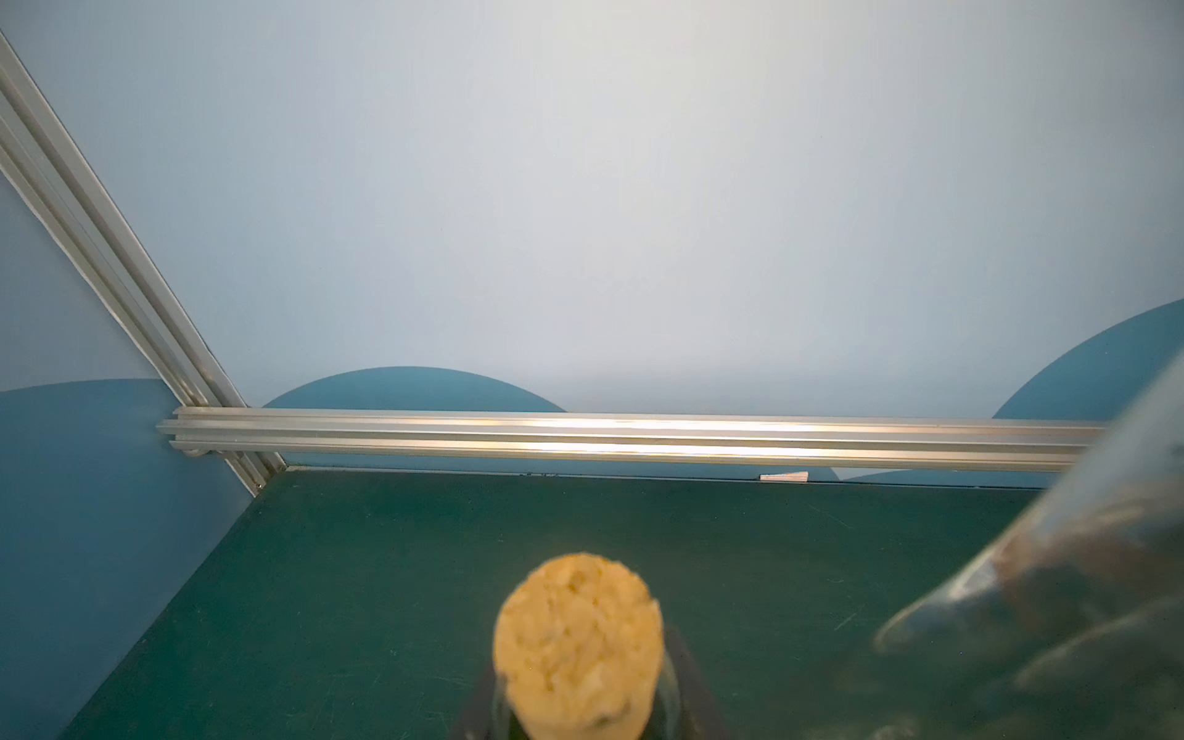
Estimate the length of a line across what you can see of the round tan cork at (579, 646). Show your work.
Actual size ≈ 3.0 cm
Endpoints: (493, 646), (663, 646)
Size in pixels = 663 - 493 = 170 px
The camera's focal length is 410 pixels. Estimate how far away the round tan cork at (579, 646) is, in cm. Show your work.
Depth = focal length · actual size / size in pixels = 410 · 3.0 / 170 = 7.2 cm
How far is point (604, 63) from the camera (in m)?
0.253
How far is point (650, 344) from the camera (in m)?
0.367
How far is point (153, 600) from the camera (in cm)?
38.5
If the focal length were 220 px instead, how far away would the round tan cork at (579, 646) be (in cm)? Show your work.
Depth = focal length · actual size / size in pixels = 220 · 3.0 / 170 = 3.9 cm
